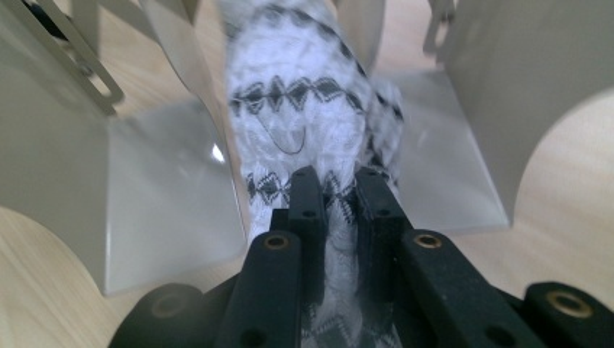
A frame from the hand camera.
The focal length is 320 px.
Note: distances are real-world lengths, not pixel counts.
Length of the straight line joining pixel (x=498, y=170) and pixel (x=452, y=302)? about 7.1 inches
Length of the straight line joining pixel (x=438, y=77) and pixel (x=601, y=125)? about 4.5 inches
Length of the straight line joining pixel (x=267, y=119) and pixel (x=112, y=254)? about 5.4 inches
